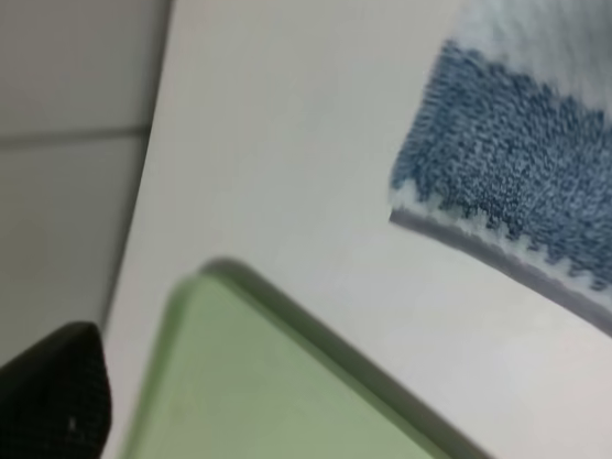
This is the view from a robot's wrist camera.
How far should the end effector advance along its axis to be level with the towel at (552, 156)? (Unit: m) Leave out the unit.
0.097
